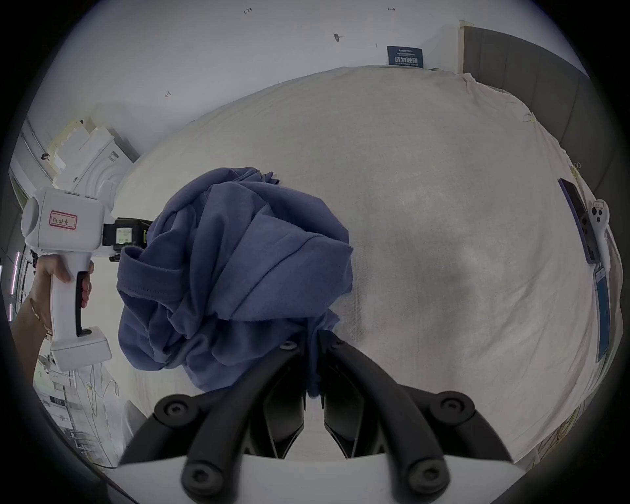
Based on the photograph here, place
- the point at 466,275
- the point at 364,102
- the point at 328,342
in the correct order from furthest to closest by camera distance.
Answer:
1. the point at 364,102
2. the point at 466,275
3. the point at 328,342

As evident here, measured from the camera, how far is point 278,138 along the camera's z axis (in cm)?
28.3

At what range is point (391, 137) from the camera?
22.0cm

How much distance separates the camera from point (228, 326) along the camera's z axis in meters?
0.113

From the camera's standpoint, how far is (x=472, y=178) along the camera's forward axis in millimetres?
162

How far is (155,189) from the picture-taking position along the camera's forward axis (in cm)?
35.9

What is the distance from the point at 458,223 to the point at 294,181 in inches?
7.59

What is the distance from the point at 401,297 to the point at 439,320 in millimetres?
39

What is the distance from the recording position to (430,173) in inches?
7.10

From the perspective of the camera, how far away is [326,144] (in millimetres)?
242

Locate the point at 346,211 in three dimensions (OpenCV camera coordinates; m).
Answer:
(0.031, -0.042, 0.185)

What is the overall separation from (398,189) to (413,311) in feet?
0.415

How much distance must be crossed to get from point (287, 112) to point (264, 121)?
0.056m

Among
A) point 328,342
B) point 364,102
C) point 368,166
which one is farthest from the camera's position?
point 364,102

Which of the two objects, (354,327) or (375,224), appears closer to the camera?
(354,327)

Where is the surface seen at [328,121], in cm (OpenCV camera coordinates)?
(2.3, -23.1, 27.6)

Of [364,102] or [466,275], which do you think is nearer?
[466,275]

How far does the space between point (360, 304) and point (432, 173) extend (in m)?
0.172

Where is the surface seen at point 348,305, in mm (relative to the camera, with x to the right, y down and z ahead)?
(27, 43, 148)

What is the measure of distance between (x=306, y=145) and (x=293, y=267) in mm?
224

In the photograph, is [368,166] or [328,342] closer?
[328,342]

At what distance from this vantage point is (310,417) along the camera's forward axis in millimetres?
114

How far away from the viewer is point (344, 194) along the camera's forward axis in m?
0.194
